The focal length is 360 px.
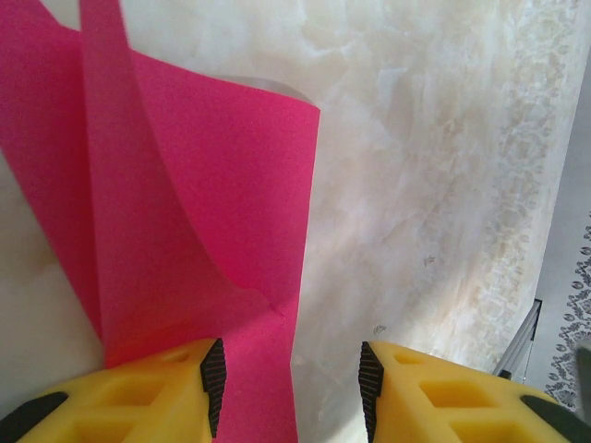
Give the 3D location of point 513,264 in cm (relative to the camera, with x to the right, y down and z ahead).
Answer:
(23.6, 4.2, 37.8)

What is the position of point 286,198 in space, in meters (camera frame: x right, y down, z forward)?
(-0.001, -0.007, 0.101)

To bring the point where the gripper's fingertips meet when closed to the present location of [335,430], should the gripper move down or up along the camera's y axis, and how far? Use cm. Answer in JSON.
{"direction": "down", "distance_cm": 5.6}

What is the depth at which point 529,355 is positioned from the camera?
0.653 meters

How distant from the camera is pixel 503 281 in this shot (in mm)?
358

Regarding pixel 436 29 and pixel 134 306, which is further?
pixel 436 29

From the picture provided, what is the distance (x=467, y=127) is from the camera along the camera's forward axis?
7.88 inches

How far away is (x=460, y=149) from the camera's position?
0.197m

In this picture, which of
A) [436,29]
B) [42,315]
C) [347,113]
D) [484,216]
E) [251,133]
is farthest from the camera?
[484,216]

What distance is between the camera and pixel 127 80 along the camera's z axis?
0.065 m

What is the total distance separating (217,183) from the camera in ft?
0.274

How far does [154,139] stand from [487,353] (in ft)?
1.337

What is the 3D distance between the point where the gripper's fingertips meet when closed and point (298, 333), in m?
0.030

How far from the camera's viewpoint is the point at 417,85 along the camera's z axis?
14.8 cm

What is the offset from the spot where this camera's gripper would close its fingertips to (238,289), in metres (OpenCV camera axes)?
(-0.014, -0.017, 0.001)

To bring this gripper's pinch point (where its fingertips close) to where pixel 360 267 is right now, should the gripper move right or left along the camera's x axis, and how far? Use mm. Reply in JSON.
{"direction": "right", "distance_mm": 28}

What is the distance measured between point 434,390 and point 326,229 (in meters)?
0.062

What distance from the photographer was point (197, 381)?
7.3 centimetres

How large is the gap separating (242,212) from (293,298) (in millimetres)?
37

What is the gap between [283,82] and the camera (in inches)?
3.75

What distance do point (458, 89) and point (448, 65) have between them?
0.019m

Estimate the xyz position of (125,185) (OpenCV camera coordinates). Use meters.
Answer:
(-0.031, -0.008, 0.069)

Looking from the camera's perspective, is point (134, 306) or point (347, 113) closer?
point (134, 306)

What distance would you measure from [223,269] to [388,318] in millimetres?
112

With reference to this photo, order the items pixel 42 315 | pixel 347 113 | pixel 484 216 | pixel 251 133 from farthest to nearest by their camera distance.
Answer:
pixel 484 216, pixel 347 113, pixel 251 133, pixel 42 315

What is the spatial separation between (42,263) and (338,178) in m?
0.086

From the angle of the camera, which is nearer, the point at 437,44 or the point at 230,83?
the point at 230,83
